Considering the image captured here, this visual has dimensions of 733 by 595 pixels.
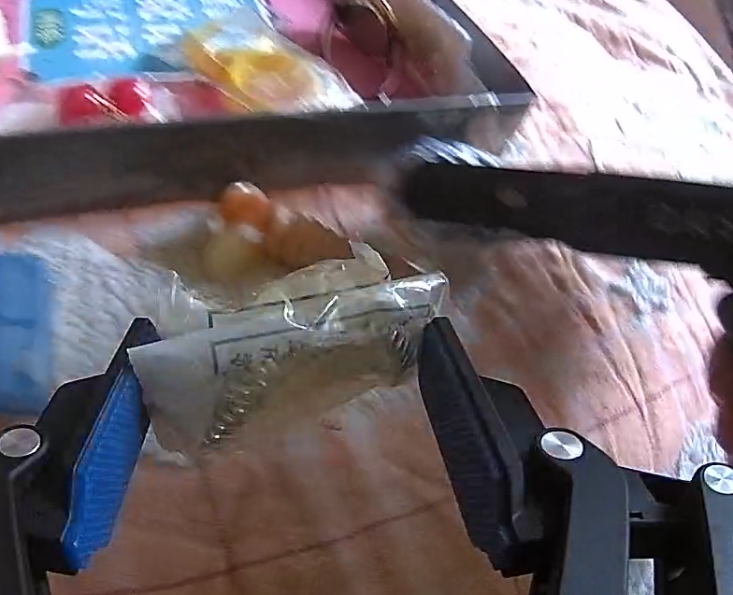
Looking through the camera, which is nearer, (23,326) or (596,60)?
(23,326)

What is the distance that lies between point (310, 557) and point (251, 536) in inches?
0.66

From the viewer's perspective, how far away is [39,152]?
14.0 cm

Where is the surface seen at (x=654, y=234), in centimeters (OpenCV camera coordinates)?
(6.7, -1.2, 12.2)

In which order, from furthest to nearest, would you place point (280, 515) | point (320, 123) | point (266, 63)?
1. point (266, 63)
2. point (320, 123)
3. point (280, 515)

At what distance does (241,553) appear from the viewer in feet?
0.46

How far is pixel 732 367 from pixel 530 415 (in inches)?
3.79

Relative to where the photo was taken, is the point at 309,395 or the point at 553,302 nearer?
the point at 309,395

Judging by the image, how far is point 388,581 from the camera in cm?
14.8

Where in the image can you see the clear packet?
[289,356]

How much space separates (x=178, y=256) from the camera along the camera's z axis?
18.1cm

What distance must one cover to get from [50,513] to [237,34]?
0.22 meters

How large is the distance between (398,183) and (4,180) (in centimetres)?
12.3

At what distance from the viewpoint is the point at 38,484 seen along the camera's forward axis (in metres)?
0.07

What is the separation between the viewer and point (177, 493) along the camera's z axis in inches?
5.56

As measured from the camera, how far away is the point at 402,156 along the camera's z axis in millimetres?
220

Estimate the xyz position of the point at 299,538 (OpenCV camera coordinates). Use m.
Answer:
(-0.016, 0.066, 0.147)

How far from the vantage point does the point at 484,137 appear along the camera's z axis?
23.3cm
